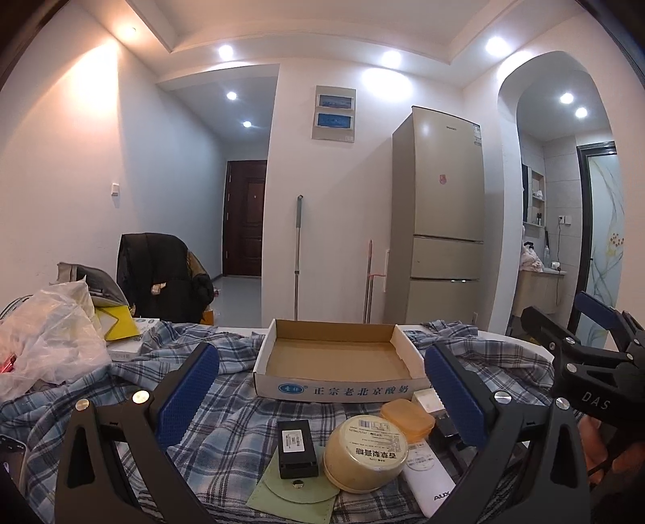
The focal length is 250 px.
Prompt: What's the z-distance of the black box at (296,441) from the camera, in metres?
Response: 0.192 metres

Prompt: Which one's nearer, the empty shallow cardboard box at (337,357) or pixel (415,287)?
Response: The empty shallow cardboard box at (337,357)

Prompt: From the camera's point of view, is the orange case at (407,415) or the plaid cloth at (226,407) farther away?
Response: The plaid cloth

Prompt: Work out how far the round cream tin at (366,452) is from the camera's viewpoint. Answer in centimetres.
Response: 15.7 centimetres

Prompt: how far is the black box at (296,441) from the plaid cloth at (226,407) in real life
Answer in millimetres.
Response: 114 millimetres

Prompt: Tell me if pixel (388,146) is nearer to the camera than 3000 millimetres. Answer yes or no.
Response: Yes

